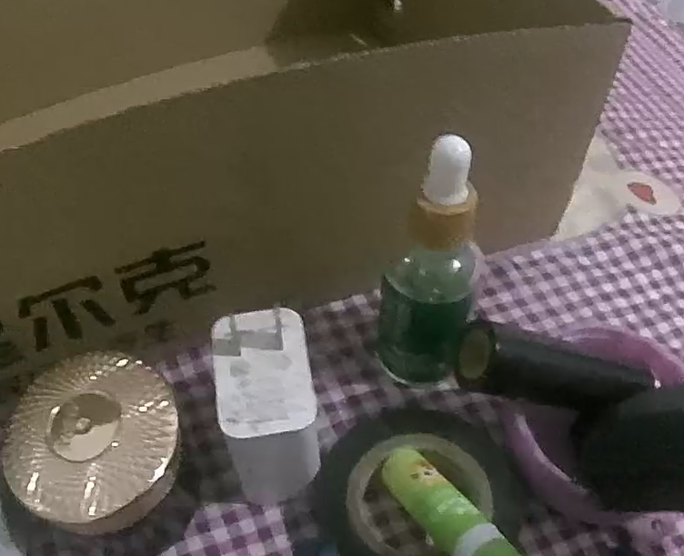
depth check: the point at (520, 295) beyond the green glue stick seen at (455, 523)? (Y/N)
Y
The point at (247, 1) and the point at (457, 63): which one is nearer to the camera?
The point at (247, 1) and the point at (457, 63) differ in depth, and the closer of them is the point at (457, 63).
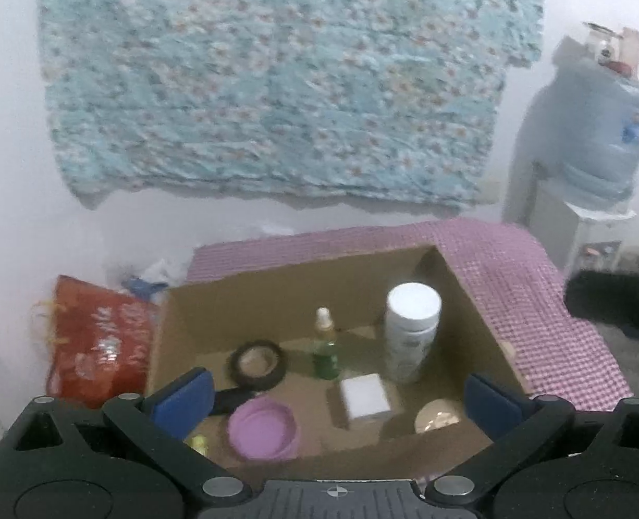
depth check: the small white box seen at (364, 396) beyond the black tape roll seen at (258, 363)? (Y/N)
N
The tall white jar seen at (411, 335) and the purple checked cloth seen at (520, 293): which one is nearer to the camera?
The tall white jar seen at (411, 335) and the purple checked cloth seen at (520, 293) differ in depth, and the closer of them is the tall white jar.
